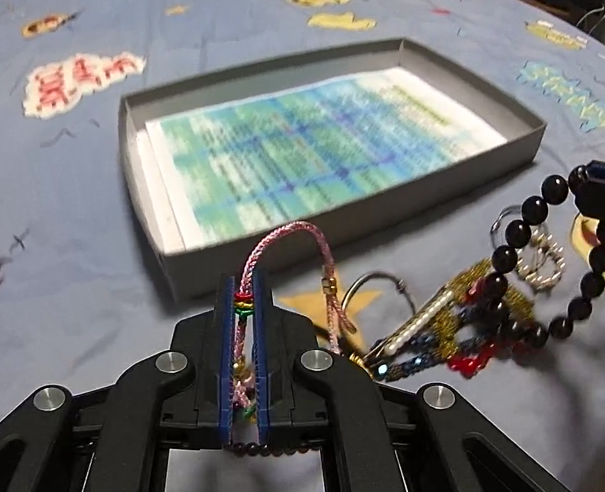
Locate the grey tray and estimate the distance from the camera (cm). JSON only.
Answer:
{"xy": [374, 226], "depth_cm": 22.4}

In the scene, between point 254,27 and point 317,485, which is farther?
point 254,27

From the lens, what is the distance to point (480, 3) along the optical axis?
66.0 cm

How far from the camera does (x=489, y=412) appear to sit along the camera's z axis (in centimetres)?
18.0

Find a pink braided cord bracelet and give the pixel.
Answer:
(289, 234)

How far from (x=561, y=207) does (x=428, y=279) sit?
0.452 feet

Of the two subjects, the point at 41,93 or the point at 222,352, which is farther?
the point at 41,93

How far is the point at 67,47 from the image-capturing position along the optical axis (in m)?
0.43

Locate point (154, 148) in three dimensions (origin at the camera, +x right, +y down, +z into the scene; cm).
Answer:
(-11.4, -7.5, 28.5)

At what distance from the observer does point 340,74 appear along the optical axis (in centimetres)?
36.1

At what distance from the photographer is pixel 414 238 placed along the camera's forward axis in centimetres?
23.3

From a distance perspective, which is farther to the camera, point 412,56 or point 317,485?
point 412,56

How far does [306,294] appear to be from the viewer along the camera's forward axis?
0.678 ft

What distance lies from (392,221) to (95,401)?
192 millimetres

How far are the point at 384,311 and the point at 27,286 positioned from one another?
0.20m

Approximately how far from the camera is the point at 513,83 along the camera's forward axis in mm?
389

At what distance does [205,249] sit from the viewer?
0.573 feet

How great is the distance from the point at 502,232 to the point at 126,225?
0.24 metres

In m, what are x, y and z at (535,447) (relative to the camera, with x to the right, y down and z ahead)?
(0.126, 0.110, 0.163)
